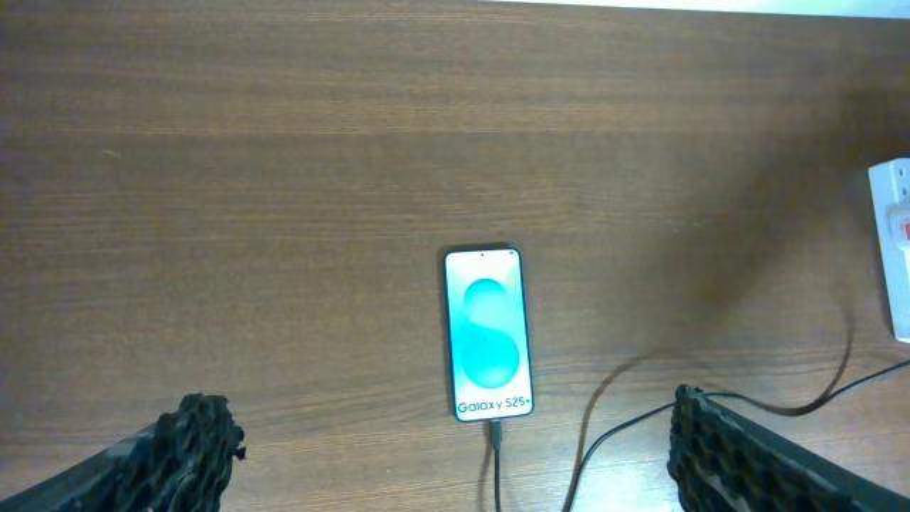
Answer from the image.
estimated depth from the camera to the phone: 44 centimeters
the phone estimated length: 16 centimeters
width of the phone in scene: 7 centimeters
